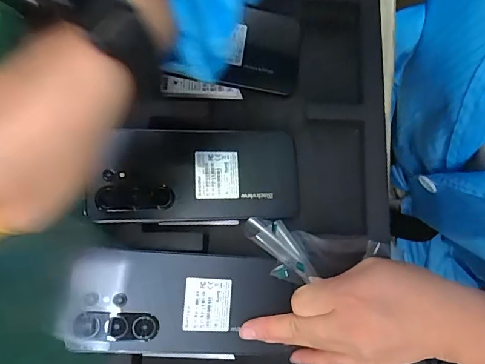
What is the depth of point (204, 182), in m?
0.33
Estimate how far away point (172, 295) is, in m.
0.31
